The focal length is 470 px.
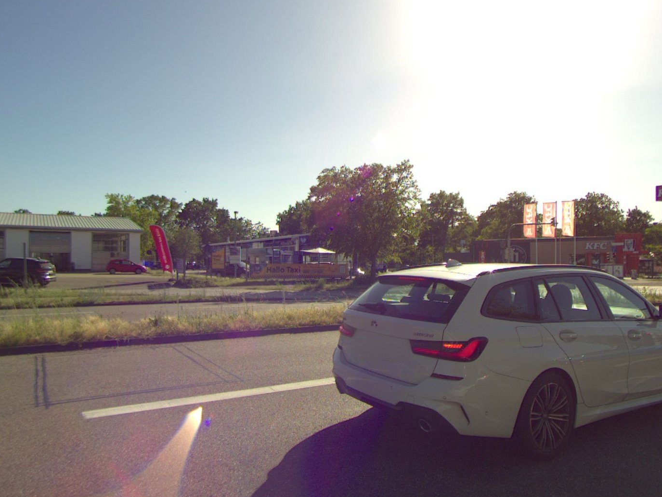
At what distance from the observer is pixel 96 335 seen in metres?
7.71

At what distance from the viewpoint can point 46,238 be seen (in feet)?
162

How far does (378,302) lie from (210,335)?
18.4ft

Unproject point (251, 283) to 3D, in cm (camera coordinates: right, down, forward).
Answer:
(-507, 209, 2982)

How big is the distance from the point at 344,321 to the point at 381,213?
95.0 ft

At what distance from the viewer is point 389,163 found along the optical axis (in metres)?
33.5

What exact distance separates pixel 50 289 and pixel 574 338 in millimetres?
23992

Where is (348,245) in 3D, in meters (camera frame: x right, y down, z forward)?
(1.15, -0.18, 31.11)

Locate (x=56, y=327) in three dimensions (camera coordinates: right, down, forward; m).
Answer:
(-4.49, 1.24, 7.54)

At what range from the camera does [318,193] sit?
105 ft

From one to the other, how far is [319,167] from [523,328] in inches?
1132

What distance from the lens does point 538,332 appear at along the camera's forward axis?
3752 mm

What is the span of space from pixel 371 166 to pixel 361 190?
1811 mm

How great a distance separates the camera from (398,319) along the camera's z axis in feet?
11.8

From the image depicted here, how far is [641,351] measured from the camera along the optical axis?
445cm

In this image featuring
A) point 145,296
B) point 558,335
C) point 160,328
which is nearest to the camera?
point 558,335

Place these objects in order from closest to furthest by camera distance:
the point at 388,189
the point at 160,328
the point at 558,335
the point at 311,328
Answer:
the point at 558,335 < the point at 160,328 < the point at 311,328 < the point at 388,189

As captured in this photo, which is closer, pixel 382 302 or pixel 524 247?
pixel 382 302

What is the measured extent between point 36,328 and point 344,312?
19.5 feet

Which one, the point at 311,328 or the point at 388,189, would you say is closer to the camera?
the point at 311,328

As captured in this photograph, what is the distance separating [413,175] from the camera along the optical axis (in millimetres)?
32983

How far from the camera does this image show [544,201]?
58189 millimetres
